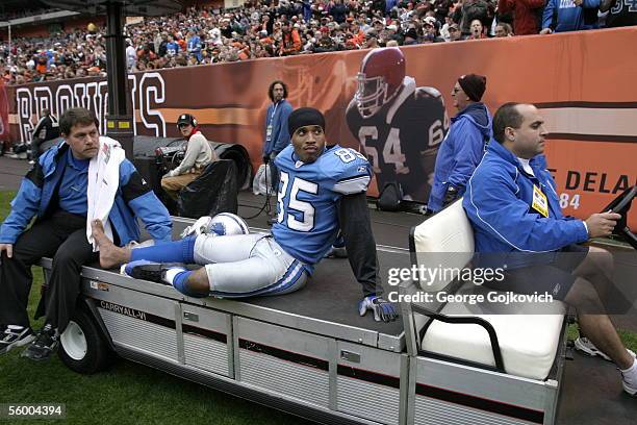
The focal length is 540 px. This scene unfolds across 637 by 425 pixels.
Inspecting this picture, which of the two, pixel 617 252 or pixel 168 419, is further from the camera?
pixel 617 252

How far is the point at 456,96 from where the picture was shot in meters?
4.35

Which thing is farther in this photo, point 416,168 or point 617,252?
point 416,168

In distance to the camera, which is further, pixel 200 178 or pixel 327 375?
pixel 200 178

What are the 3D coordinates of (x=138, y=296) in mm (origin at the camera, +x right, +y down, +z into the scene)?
(-1068, 498, 3184)

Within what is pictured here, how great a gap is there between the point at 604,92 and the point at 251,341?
209 inches

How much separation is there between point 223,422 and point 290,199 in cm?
131

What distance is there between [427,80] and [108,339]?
233 inches

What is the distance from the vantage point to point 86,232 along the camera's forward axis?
355 cm

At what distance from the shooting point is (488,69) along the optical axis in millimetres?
7090

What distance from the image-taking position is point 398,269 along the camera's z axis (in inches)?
122

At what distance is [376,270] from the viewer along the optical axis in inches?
110

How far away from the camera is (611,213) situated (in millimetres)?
2582

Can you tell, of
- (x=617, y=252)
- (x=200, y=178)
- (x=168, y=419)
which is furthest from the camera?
(x=200, y=178)

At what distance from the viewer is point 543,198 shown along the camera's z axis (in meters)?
2.91

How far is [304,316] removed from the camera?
2.63 metres

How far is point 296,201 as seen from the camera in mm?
3021

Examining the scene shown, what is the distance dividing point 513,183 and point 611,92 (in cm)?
424

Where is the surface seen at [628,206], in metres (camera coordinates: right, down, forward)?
(1.57, -0.03, 2.72)

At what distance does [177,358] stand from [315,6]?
1566cm

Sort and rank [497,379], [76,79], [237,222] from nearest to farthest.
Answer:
[497,379]
[237,222]
[76,79]

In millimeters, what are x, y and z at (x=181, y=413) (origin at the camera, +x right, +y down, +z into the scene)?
(-796, 1165, 3111)

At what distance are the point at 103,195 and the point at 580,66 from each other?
5482 millimetres
